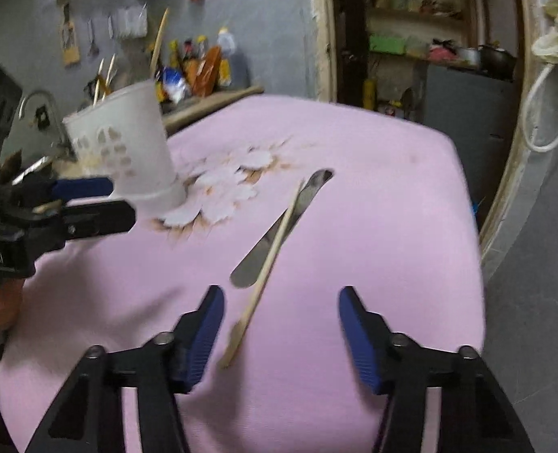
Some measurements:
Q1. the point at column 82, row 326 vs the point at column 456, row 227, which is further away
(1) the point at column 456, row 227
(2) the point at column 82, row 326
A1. (1)

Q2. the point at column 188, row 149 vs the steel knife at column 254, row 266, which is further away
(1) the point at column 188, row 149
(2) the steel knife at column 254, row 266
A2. (1)

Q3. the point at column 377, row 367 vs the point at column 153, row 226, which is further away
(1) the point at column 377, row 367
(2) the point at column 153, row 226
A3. (2)

